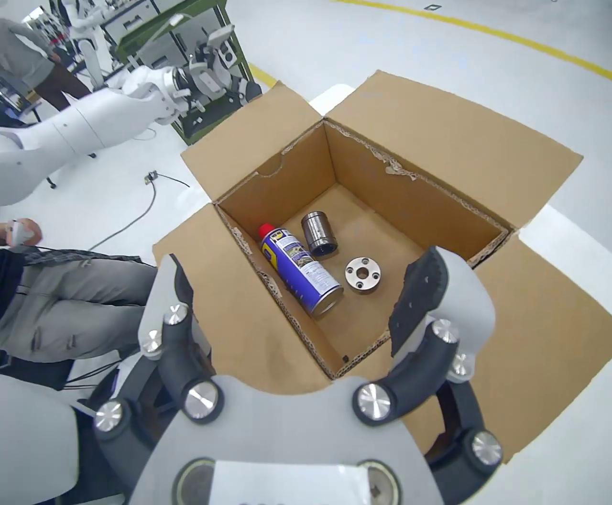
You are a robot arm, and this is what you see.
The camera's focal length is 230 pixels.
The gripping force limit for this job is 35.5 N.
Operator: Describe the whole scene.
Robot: A gripper is held over an open box containing a blue and yellow spray can with a red cap, a metal cylinder and a round metal disc with holes. The box sits in a room with a pale floor. A white robot arm, a green cart and parts of people are visible at the left.
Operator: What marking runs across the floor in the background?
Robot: A yellow line
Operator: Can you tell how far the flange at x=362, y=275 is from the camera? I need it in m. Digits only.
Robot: 0.398
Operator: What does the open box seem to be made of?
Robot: It seems to be made of brown corrugated cardboard.
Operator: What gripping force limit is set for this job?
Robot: 35.5 N
